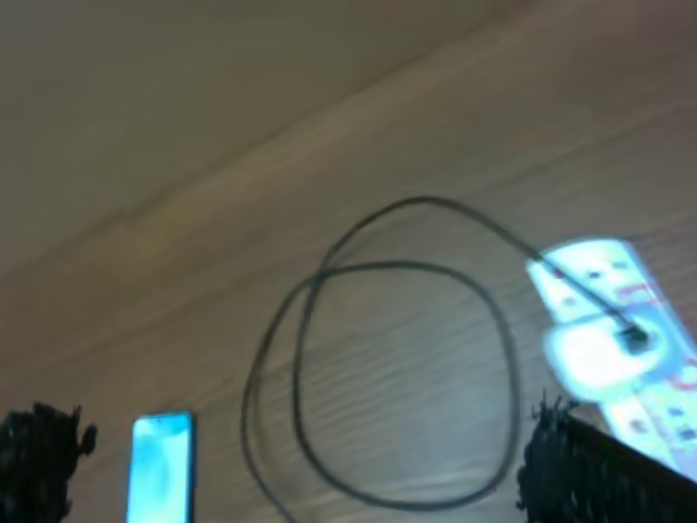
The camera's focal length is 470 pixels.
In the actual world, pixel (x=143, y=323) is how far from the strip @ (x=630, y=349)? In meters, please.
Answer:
Roughly 0.460 meters in a straight line.
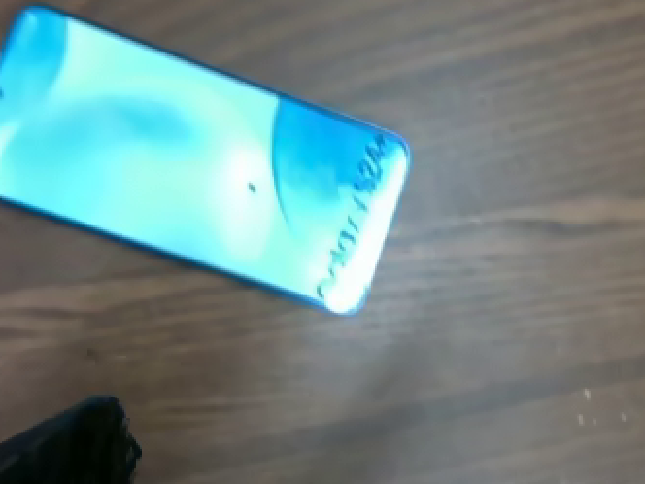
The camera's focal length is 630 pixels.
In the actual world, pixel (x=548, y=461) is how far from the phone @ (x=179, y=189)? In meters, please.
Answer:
Roughly 0.186 meters in a straight line.
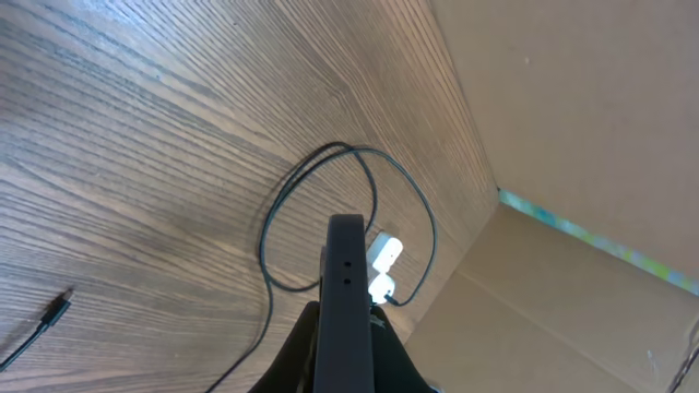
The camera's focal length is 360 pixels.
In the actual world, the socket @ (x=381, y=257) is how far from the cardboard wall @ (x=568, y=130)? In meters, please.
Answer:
Roughly 0.329 meters in a straight line.
